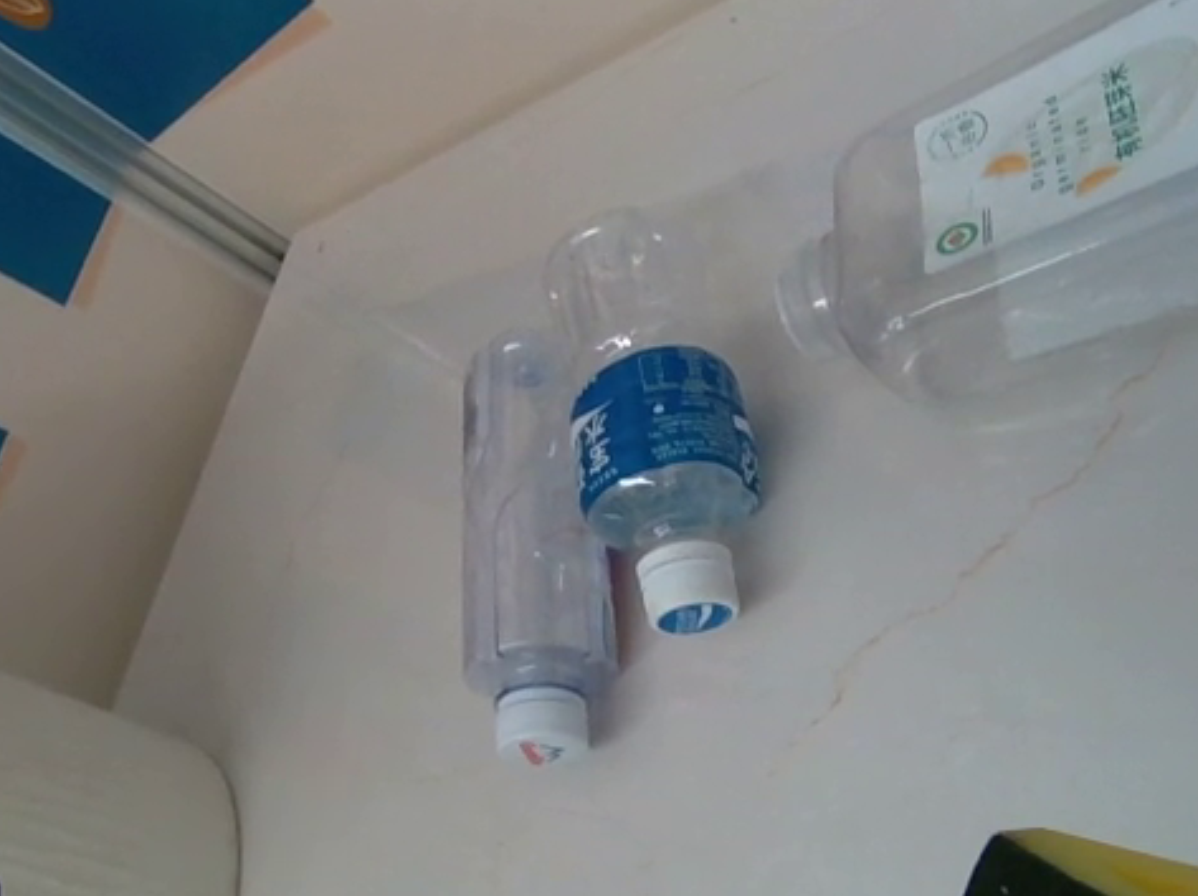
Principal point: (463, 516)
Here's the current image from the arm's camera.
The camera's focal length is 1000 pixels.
[request] Using the camera axes x right, y down, z forward, what are the x, y, z coordinates of the blue-labelled bottle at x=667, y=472 in meters?
[reply] [0.066, -0.014, 0.323]
